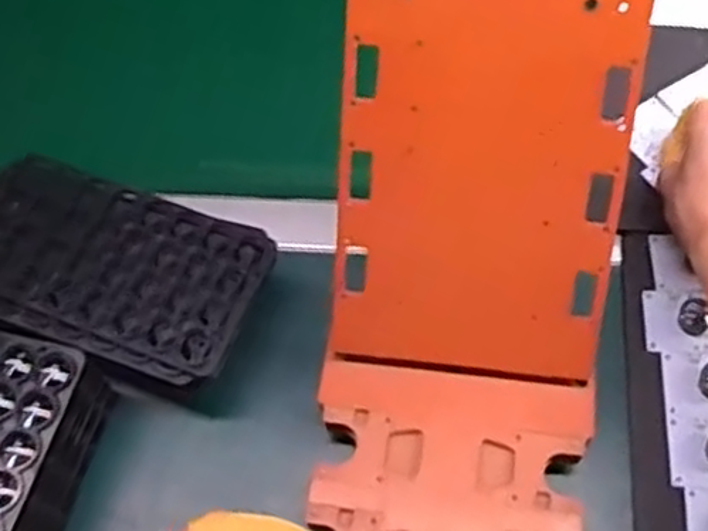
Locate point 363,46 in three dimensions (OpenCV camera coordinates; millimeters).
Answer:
(6, -120, 477)

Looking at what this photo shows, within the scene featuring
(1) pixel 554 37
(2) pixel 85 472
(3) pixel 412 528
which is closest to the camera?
(1) pixel 554 37

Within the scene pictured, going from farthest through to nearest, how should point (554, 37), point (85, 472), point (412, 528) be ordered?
point (85, 472), point (412, 528), point (554, 37)

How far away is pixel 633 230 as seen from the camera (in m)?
0.625

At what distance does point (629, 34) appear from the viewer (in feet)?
1.497

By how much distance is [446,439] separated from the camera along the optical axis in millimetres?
537

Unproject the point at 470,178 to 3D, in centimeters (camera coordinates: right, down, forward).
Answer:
(6.6, -5.0, 49.8)

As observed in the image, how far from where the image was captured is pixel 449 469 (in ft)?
1.737

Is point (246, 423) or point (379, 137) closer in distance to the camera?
point (379, 137)

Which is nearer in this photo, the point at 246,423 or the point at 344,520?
the point at 344,520

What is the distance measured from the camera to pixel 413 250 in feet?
1.706

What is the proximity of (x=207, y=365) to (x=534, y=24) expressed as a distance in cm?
27.6

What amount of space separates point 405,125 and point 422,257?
0.080 meters

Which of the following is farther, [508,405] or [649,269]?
[649,269]

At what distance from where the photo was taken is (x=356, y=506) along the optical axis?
522 millimetres

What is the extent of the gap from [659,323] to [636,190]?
0.098 metres

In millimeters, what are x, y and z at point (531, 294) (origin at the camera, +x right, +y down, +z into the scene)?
(105, 17, 522)

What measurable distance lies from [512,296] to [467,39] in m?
0.154

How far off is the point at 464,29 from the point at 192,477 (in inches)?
13.38

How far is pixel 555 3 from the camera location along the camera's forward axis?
45.5cm

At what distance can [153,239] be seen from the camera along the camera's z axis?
22.98 inches

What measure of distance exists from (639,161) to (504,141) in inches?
7.65

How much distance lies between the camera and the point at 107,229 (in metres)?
0.589
